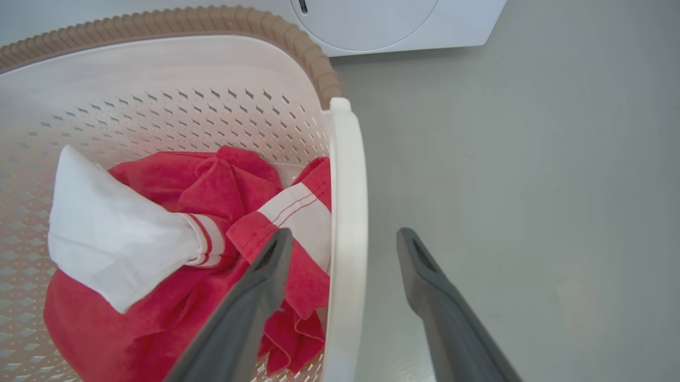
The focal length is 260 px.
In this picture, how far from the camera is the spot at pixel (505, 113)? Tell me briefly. Close to 9.4 in.
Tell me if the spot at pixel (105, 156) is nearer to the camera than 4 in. No.
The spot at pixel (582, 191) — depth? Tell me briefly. About 9.1 in.
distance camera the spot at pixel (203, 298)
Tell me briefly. Depth: 6.4 in.
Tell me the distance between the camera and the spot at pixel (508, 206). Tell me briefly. Somewhere near 9.3 in.
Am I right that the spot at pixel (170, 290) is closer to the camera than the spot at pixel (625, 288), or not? Yes.
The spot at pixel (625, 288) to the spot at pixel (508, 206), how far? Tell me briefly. Estimated: 4.7 in.
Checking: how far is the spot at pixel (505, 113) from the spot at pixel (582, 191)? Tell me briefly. About 3.9 in.
